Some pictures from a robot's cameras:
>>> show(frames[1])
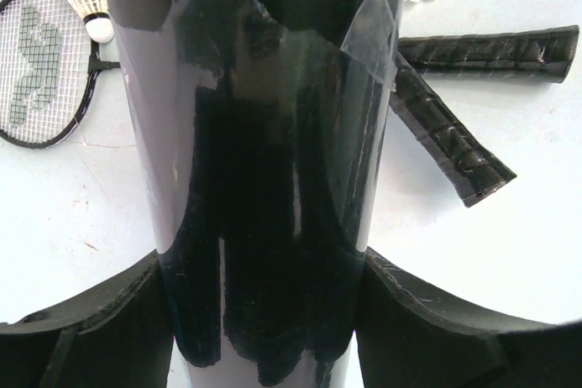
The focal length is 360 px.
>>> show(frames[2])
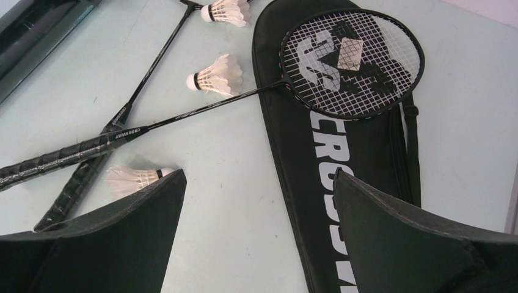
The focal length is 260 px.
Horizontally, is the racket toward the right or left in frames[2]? right
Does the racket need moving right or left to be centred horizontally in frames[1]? right
